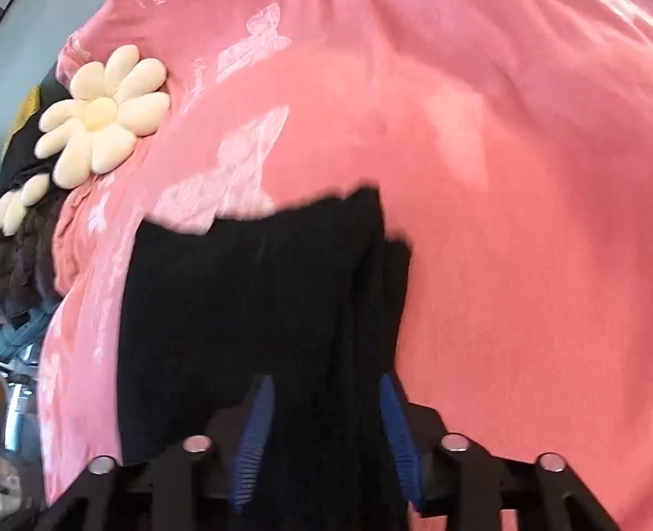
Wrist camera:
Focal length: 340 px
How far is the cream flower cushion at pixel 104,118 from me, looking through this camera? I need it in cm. Estimated at 81.8 cm.
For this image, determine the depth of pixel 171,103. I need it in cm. Close to 84.2 cm.
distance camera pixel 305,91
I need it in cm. Its depth is about 40.7 cm.
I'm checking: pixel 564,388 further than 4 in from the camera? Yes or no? yes
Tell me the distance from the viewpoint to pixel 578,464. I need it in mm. It's 119 mm away.
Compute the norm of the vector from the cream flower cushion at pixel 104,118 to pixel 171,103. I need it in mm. About 240 mm apart.
